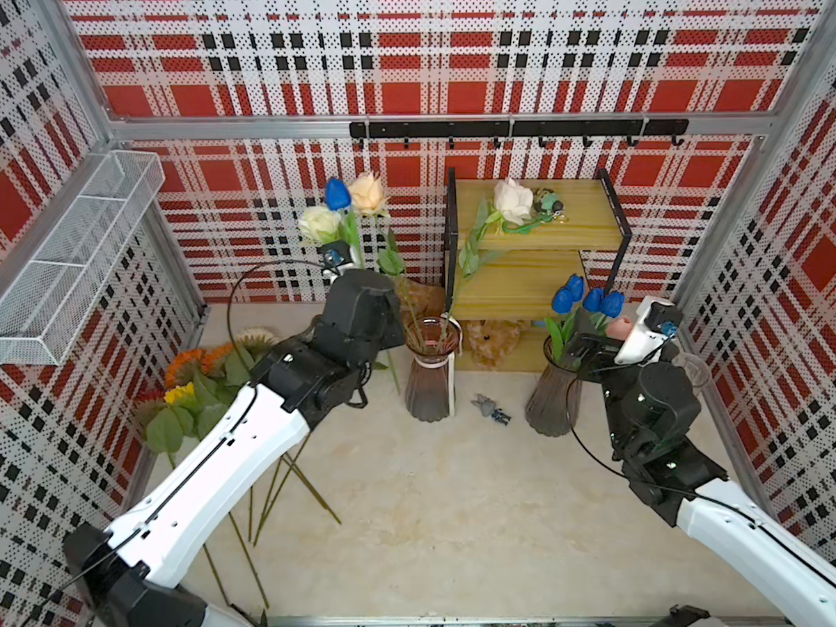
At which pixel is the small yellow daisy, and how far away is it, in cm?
(168, 398), 100.8 cm
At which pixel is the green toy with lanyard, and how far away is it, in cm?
(547, 207), 89.5 cm
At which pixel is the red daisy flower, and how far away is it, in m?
(145, 403), 1.008 m
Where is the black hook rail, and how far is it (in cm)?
(633, 129), 90.8 cm
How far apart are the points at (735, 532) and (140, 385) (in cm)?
104.3
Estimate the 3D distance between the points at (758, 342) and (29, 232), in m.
1.269
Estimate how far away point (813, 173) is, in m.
0.864
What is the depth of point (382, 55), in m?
0.840
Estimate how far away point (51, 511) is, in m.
0.789
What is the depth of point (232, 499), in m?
0.460
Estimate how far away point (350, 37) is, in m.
0.819
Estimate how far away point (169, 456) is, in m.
0.978
